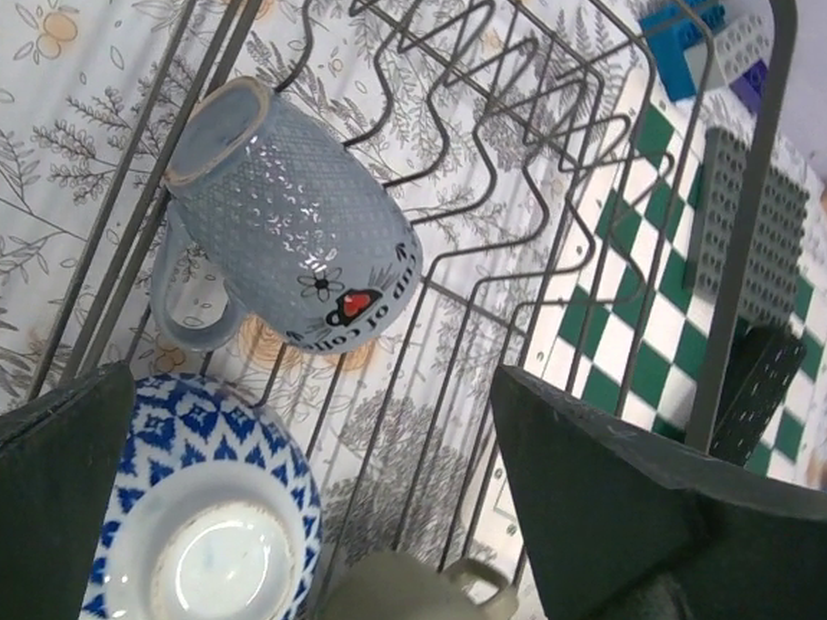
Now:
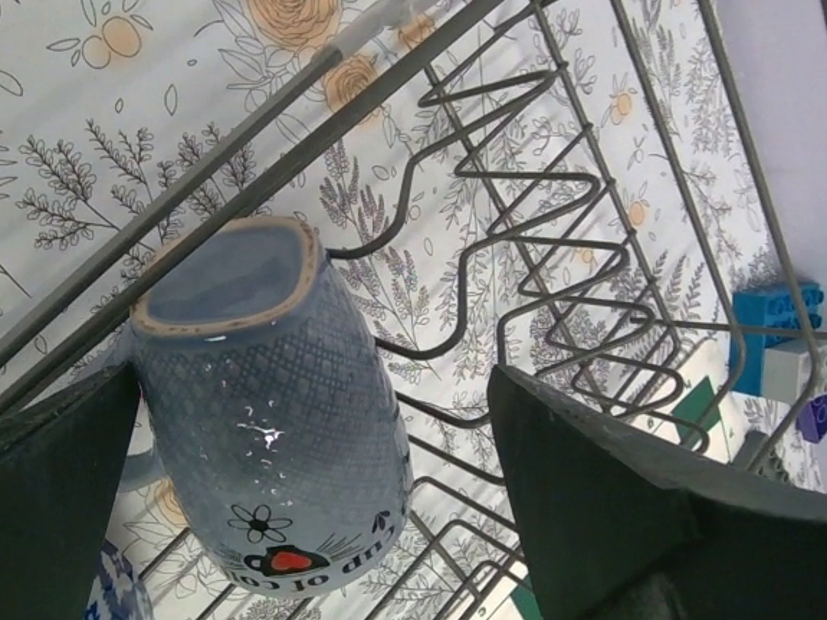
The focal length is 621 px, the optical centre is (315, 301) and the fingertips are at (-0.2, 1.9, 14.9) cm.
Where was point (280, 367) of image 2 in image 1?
[277, 158]
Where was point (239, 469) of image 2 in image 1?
[287, 247]
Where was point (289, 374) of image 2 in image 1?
[285, 161]
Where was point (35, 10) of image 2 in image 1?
out of view
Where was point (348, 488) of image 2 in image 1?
[364, 230]
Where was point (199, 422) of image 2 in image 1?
[242, 221]
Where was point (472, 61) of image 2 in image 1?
out of view
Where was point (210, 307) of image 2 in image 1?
[212, 148]
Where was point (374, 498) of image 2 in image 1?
[387, 235]
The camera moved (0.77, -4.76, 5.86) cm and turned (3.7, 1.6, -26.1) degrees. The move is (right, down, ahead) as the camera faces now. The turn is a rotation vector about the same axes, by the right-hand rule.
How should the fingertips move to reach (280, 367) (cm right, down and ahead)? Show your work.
In image 1: (277, 158)
Lens distortion: small
Without the rotation = (277, 158) rotated by (-3.7, -1.6, 26.1) degrees = (318, 192)
Parallax in y = 192 − 367 = -175 px
Pixels from centre = 192 − 301 = -109 px
Depth = (focal length × move down − pixels from centre × move ahead) ÷ parallax = (621 × (-4.76) − (-109) × 5.86) ÷ (-175) = (-2955.96 − (-638.74)) ÷ (-175) = -2317.22 ÷ (-175) = 13.2 cm
Right of the camera = (x − centre x) × depth ÷ focal length = (280 − 315) × 13.2 ÷ 621 = -0.7 cm
Down from the camera = (y − centre y) × depth ÷ focal length = (367 − 301) × 13.2 ÷ 621 = 1.4 cm
From the fingertips = (right, down, depth) − fingertips = (-0.7, 1.4, 13.2) − (-0.2, 1.9, 14.9) = (-0.5, -0.5, -1.7) cm
If I closed now, would that point be between the fingertips? maybe
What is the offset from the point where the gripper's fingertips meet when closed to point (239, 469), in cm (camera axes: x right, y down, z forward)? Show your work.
In image 1: (287, 247)
Lens distortion: small
Without the rotation = (287, 247) rotated by (-3.7, -1.6, 26.1) degrees = (288, 275)
Parallax in y = 275 − 469 = -194 px
Pixels from centre = 275 − 301 = -26 px
Depth = (focal length × move down − pixels from centre × move ahead) ÷ parallax = (621 × (-4.76) − (-26) × 5.86) ÷ (-194) = (-2955.96 − (-152.36)) ÷ (-194) = -2803.6 ÷ (-194) = 14.5 cm
Right of the camera = (x − centre x) × depth ÷ focal length = (239 − 315) × 14.5 ÷ 621 = -1.8 cm
Down from the camera = (y − centre y) × depth ÷ focal length = (469 − 301) × 14.5 ÷ 621 = 3.9 cm
From the fingertips = (right, down, depth) − fingertips = (-1.8, 3.9, 14.5) − (-0.2, 1.9, 14.9) = (-1.6, 2.0, -0.4) cm
If I closed now, would that point be between the fingertips? maybe
